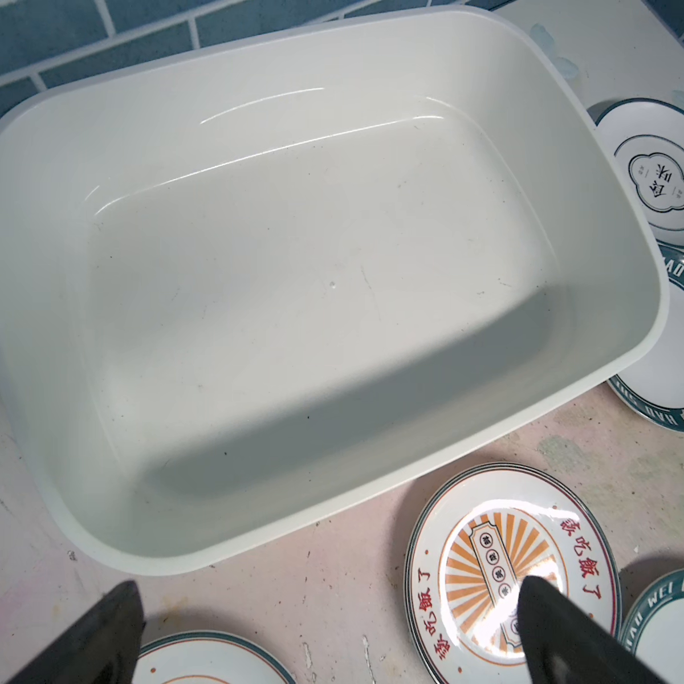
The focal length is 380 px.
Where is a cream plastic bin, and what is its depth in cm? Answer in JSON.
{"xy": [317, 252], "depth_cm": 35.6}
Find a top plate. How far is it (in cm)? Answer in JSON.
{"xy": [675, 165], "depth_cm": 44.5}
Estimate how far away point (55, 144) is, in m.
0.284
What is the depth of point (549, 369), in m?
0.338
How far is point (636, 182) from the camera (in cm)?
43.2
